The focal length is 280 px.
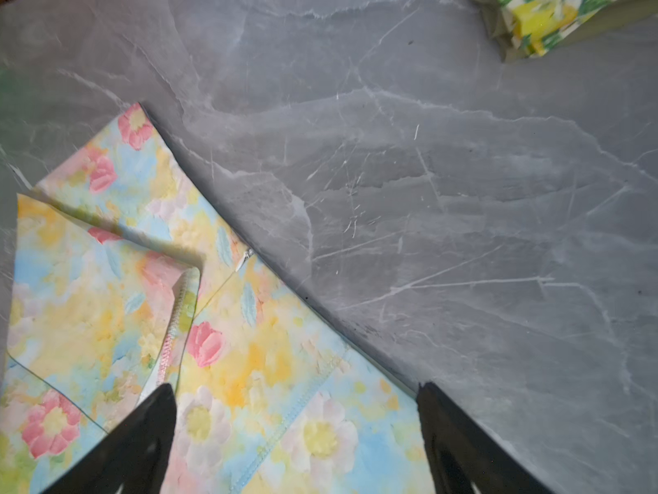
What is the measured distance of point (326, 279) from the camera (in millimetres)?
213

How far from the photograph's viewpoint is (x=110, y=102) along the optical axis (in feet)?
0.876

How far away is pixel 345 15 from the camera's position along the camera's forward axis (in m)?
0.247

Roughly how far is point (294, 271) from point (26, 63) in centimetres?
42.1

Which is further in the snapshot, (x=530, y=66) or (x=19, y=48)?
(x=19, y=48)

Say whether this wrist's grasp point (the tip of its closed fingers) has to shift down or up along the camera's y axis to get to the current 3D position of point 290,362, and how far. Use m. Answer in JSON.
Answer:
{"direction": "down", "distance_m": 0.030}

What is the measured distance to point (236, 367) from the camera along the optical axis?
20.9cm

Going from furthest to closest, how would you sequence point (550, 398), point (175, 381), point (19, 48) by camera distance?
point (19, 48) → point (175, 381) → point (550, 398)

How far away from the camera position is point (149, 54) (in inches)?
10.65

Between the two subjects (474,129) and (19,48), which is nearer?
(474,129)

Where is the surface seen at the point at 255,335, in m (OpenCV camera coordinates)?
(-0.058, 0.064, 0.211)

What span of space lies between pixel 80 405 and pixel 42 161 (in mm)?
243

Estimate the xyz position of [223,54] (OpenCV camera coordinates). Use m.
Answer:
(-0.104, -0.176, 0.258)

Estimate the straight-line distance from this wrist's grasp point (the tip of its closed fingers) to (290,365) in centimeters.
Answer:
11.4

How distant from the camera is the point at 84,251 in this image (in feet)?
0.788

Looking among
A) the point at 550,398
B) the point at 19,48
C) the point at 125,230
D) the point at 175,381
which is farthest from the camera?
the point at 19,48

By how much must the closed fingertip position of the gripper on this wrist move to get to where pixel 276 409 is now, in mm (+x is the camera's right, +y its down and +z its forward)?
(-29, 62, 106)

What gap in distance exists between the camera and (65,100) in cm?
27.6

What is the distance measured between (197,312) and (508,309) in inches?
8.92

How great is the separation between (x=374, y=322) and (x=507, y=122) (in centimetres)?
16.6

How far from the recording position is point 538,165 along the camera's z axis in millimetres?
209

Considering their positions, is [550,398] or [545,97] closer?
[550,398]

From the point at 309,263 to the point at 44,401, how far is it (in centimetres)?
25.8

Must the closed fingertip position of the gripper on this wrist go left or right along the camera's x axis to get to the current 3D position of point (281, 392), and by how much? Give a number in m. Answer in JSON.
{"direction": "left", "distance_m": 0.025}

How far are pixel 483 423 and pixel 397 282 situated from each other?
94mm

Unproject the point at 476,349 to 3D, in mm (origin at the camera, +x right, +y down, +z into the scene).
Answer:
(95, 62, 195)

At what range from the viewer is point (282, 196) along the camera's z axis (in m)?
0.227
